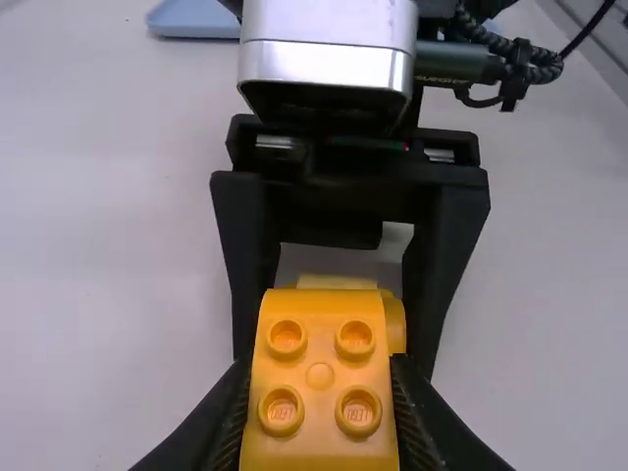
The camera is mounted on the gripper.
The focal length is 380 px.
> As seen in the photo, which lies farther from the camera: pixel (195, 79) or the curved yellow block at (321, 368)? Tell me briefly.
Pixel (195, 79) is more distant.
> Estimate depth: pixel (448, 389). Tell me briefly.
About 0.163 m.
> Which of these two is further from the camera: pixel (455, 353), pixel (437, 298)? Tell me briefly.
Probably pixel (455, 353).
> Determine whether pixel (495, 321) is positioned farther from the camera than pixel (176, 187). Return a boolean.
False
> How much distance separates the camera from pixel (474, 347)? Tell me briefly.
Depth: 0.176 m.
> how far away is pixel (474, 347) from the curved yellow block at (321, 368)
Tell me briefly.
Estimated: 0.113 m.
